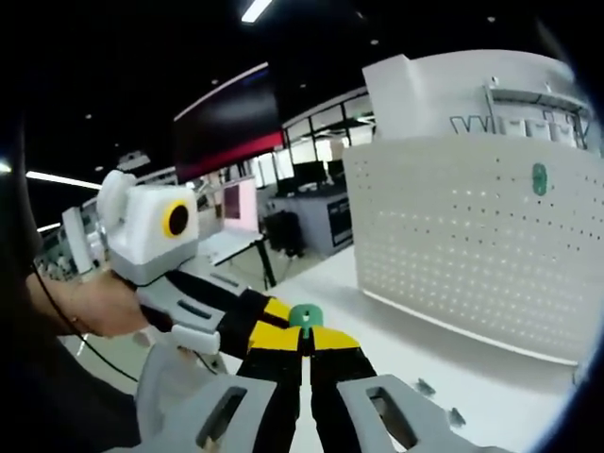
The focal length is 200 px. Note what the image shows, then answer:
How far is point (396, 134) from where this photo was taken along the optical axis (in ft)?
7.45

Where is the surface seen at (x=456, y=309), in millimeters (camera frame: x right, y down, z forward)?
(297, 148, 291)

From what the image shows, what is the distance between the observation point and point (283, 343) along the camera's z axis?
8.3 cm

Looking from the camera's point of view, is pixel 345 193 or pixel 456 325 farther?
pixel 345 193

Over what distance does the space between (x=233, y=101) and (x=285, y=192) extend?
2.43m

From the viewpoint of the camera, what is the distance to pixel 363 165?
1.261 feet

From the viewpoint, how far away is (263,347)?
0.08 m

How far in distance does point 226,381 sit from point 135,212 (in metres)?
0.12

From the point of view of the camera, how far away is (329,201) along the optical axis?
2.41 meters

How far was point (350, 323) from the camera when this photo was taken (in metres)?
0.42

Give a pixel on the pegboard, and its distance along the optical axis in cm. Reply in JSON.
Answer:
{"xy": [472, 245], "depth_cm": 24.4}

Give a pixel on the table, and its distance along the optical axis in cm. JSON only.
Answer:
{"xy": [377, 326], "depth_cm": 38.7}

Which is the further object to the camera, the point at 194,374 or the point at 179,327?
the point at 194,374

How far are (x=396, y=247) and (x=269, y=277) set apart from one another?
0.77m

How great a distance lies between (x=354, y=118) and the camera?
345.7cm

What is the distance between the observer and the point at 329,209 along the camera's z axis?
2.43 m

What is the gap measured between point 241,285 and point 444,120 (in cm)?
290.5

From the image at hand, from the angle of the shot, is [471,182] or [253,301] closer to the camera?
[253,301]

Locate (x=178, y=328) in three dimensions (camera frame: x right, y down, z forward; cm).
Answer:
(-7.8, 5.9, 9.5)
